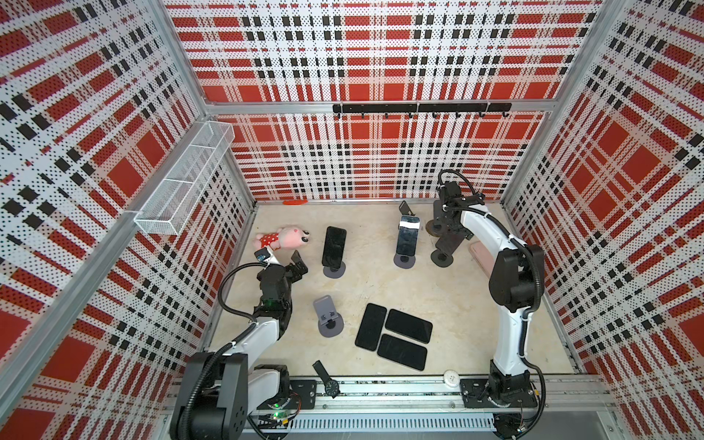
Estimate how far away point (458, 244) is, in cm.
95.3
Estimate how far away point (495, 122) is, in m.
0.982
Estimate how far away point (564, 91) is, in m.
0.861
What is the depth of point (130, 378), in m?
0.638
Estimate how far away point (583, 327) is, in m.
0.838
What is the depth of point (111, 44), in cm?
60.0
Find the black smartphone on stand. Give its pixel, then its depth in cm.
(411, 354), 81.9 cm
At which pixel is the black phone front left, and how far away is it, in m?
(373, 318), 0.883 m
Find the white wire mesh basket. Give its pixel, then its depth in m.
(167, 211), 0.693 m
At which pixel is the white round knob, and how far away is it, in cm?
(451, 378), 76.6 cm
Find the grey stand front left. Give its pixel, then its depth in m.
(330, 325), 0.873 m
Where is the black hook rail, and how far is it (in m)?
(433, 108), 0.893 m
